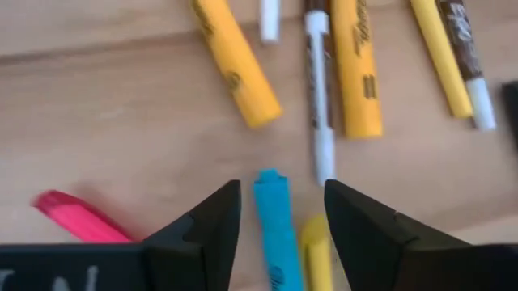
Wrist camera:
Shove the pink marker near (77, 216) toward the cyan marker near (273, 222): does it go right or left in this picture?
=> right
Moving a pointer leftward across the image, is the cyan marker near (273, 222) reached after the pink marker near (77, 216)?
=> no
